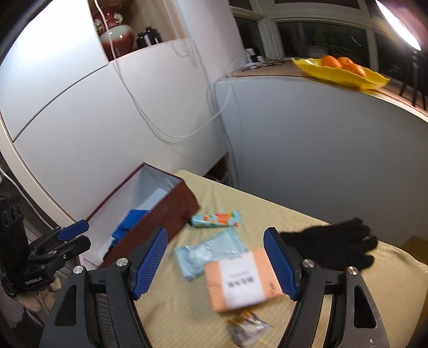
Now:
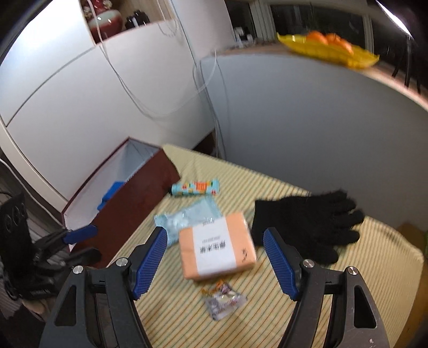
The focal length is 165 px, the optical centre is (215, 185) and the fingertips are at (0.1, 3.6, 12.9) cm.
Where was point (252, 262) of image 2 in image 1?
[280, 294]
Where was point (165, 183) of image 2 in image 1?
[184, 213]
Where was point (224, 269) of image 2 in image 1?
[252, 302]
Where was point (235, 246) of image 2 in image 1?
[263, 280]
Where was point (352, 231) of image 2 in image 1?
[367, 255]
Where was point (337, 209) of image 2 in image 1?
[353, 237]
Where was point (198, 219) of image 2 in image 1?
[221, 252]
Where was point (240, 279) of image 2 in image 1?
[265, 309]
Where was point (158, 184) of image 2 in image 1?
[176, 214]
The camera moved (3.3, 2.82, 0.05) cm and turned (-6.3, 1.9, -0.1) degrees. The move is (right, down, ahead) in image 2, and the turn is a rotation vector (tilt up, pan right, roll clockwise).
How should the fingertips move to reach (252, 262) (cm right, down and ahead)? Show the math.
In image 1: (280, 294)
Lens distortion: too large to triangulate
Depth ≈ 19.6 cm
Right of the camera ≈ 4.9 cm
Down from the camera ≈ 10.0 cm
Offset = (right, down, depth) − fingertips = (4.9, 10.0, 19.6) − (0.1, 3.6, 12.9) = (4.8, 6.4, 6.7) cm
Between the fingers? no
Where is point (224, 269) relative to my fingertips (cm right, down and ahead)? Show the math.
In image 1: (252, 302)
Lens distortion: too large to triangulate
Depth ≈ 20.0 cm
Right of the camera ≈ 1.2 cm
Down from the camera ≈ 11.1 cm
Offset = (right, down, depth) − fingertips = (1.2, 11.1, 20.0) − (0.1, 3.6, 12.9) = (1.1, 7.5, 7.1) cm
Between the fingers? no
